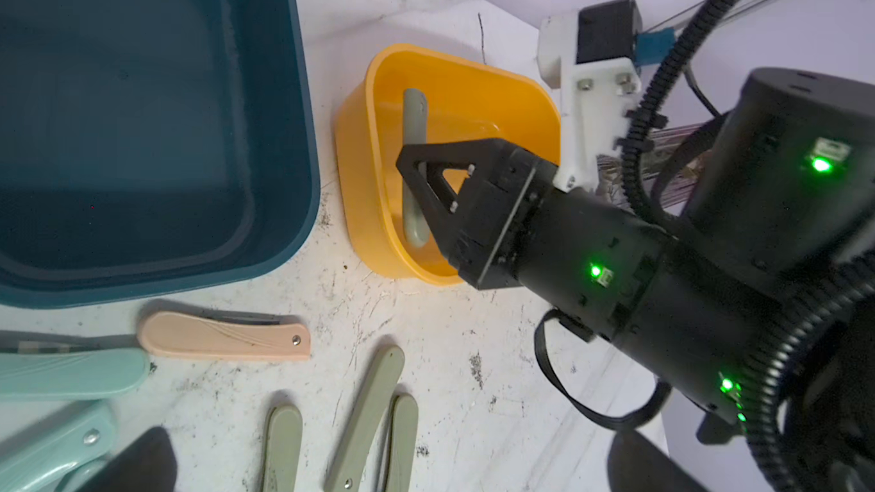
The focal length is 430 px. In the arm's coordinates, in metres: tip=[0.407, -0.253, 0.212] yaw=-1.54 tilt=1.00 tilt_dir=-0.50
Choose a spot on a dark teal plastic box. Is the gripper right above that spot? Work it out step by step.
Dark teal plastic box: pixel (97, 153)
Going straight down, the gripper lands at: (181, 407)
Error right in the image ≈ -0.063 m
Error up in the image ≈ 0.121 m
Image right, in the arm's axes = (cos(yaw), sin(yaw)) = (cos(-1.54), sin(-1.54)) = (0.031, -1.000)
Image up, in the arm's axes = (-sin(yaw), cos(yaw)) = (1.000, 0.031)
Move = error right × image right + error up × image up = -0.063 × (0.031, -1.000) + 0.121 × (1.000, 0.031) = (0.119, 0.067) m
Goal = tip + move = (0.407, -0.253) + (0.119, 0.067) = (0.526, -0.186) m
Length of the move = √(0.119² + 0.067²) = 0.137 m
Lined up (within 0.02 m)? 0.137 ≥ 0.02, so no
